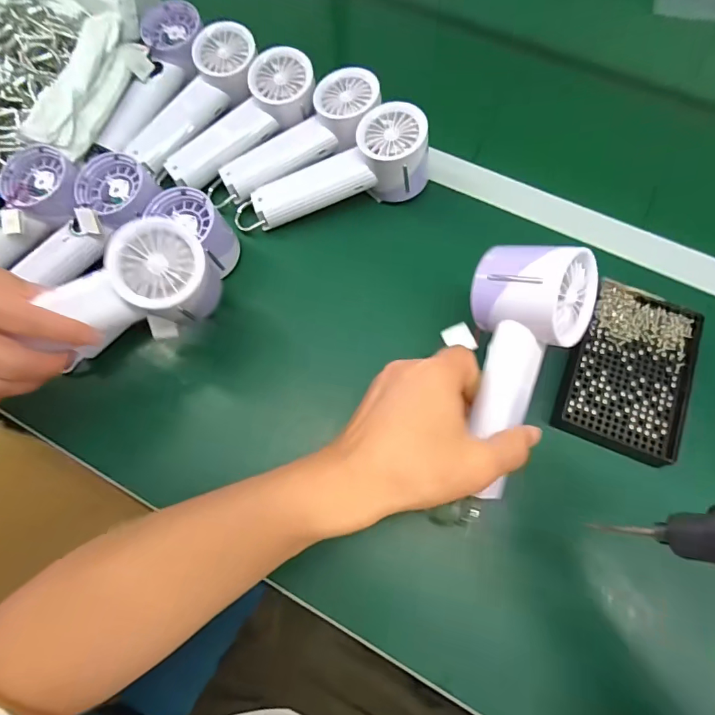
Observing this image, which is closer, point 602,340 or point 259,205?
point 602,340

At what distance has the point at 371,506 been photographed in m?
0.241

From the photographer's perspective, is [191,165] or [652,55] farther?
[652,55]

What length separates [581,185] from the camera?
1.778 ft

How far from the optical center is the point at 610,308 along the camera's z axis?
14.92 inches

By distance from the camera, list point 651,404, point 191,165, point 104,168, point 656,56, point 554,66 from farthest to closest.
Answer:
point 656,56 > point 554,66 > point 191,165 > point 104,168 > point 651,404

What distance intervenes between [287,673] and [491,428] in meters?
0.339

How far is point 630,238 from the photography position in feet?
1.428

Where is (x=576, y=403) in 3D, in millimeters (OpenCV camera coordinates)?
(178, 37, 354)

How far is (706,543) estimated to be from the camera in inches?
7.73

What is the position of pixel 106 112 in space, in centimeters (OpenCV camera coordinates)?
(-25.3, -24.8, 44.0)

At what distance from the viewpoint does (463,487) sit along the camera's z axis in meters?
0.245

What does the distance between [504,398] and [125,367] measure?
0.328m

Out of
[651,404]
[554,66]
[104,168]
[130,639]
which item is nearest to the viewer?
[130,639]

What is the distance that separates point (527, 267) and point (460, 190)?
199 mm

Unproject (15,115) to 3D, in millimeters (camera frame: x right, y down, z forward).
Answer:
(-347, -245, 441)

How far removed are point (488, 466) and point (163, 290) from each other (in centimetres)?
23.8

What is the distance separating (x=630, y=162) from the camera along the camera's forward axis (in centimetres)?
49.6

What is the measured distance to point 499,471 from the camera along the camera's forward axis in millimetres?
251

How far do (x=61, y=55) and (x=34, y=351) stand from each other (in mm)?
359

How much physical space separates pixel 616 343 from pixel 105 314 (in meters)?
0.401

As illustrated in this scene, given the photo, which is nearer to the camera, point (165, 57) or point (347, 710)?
point (347, 710)

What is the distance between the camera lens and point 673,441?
1.101 ft
